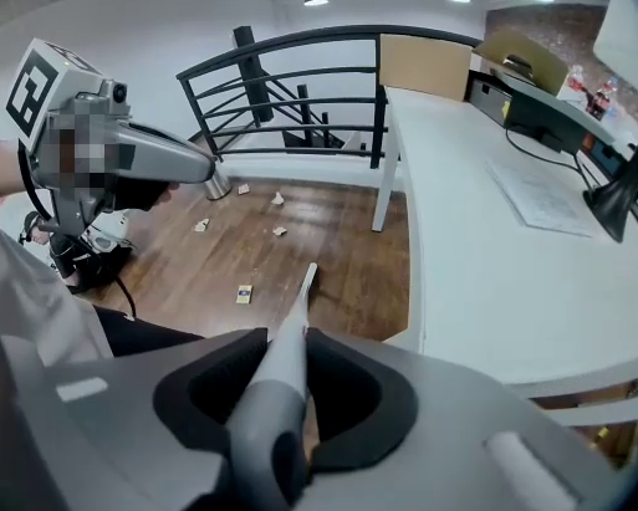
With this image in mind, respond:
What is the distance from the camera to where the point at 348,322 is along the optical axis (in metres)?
0.83

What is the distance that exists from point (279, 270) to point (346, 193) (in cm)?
72.9

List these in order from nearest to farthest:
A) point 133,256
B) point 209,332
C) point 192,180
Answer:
point 192,180
point 209,332
point 133,256

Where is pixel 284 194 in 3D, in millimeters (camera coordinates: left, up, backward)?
(254, 454, -1331)

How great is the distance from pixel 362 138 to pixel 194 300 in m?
5.83

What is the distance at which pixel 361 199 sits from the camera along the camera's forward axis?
1.25 m

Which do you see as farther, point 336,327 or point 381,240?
point 381,240

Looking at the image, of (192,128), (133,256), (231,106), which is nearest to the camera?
(133,256)

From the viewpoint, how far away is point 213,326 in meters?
0.83

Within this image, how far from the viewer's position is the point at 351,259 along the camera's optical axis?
100.4 centimetres

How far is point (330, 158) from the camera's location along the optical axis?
1.36 metres

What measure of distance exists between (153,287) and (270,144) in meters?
2.11

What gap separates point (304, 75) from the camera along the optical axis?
0.81 meters

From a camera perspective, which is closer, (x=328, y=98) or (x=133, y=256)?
(x=328, y=98)

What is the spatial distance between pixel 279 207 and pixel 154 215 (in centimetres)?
127.3

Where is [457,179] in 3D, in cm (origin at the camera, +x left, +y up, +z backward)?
(-13.9, 7.1, -16.0)

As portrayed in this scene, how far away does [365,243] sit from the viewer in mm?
1054

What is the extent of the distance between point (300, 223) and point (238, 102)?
3248 mm

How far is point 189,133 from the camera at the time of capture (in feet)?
7.19

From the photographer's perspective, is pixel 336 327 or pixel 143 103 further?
pixel 143 103

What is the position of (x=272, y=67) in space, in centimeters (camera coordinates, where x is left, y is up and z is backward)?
(111.3, 529.7, -370.9)

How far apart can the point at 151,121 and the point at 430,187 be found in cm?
313.5

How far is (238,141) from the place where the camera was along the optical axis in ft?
5.69
